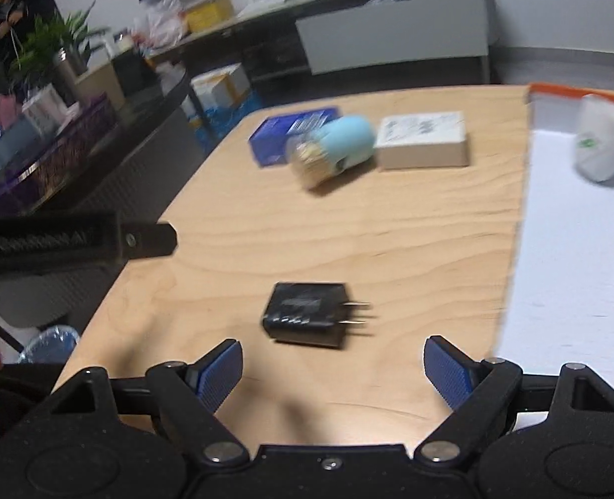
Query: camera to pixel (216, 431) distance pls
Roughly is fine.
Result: About 6 cm from the camera.
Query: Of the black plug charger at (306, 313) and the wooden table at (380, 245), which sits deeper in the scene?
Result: It's the wooden table.
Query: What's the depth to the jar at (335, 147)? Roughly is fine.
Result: Somewhere near 30 cm.
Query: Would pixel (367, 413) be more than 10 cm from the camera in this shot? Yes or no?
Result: yes
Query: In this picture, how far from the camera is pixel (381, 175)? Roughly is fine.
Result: I'd estimate 31 cm.
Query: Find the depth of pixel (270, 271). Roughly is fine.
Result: Pixel (270, 271) sits about 27 cm away.
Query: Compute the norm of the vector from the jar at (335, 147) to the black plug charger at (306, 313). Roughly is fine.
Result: Estimated: 15 cm.
